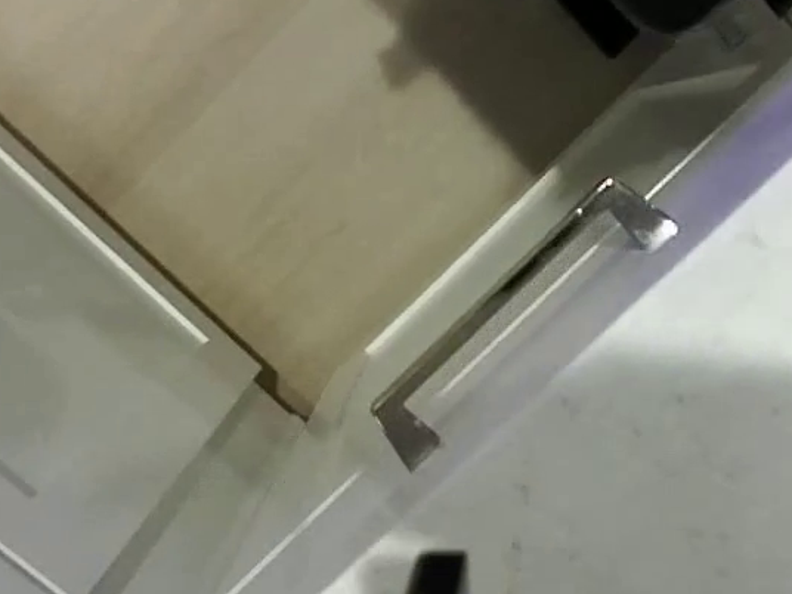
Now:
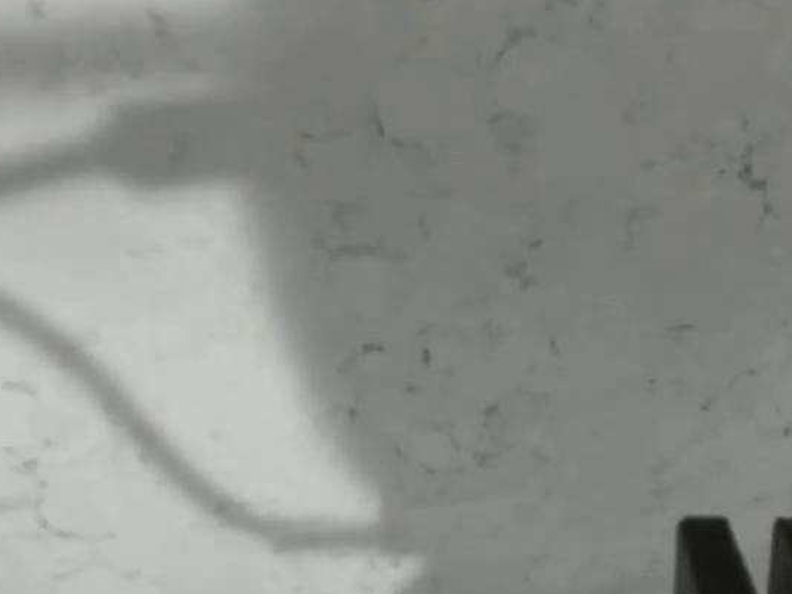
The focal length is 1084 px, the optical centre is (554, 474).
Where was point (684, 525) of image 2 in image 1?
on the gripper
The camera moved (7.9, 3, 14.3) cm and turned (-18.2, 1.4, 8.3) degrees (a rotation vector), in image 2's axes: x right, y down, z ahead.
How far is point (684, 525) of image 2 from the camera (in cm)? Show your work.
Same point in image 1: it moves with the camera, so can't triangulate
Depth ≈ 16.5 cm
